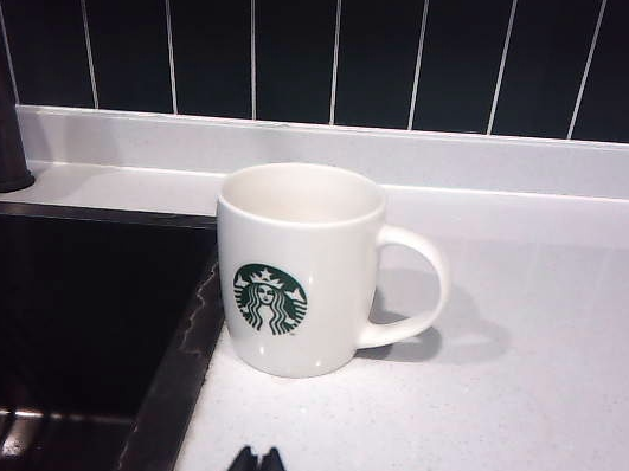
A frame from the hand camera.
1. From the gripper camera's point of view, where exactly is the white handle curve? Please answer with x, y, z in mm using the axes x right, y down, z forward.
[32, 41, 288]
2. where is the mug relative to the camera? answer as x, y, z in mm, using x right, y down, z forward.
[-6, -14, 238]
